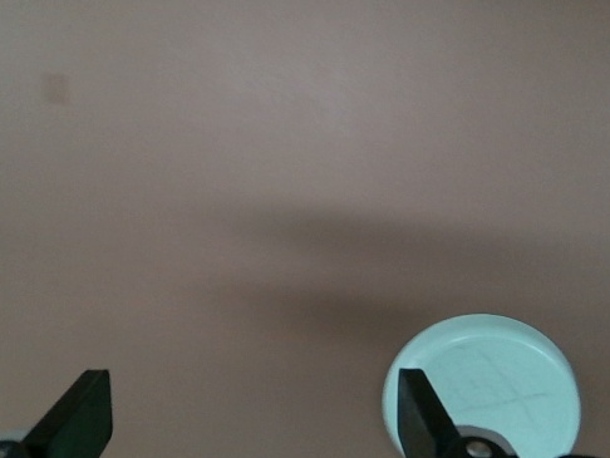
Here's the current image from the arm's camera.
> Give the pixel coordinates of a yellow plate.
no yellow plate in this image
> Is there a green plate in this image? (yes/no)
yes
